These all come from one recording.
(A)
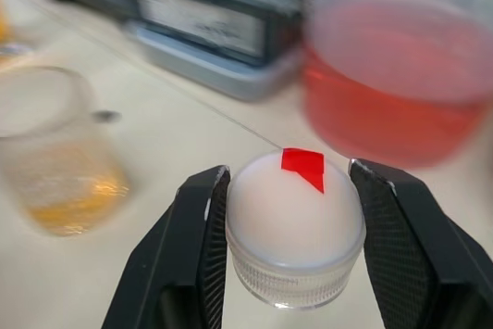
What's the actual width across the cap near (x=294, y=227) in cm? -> 3.3 cm
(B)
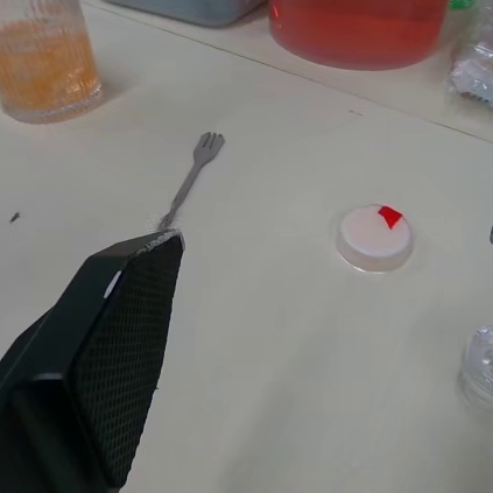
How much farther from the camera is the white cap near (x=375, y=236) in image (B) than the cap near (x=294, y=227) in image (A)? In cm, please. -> 14.8 cm
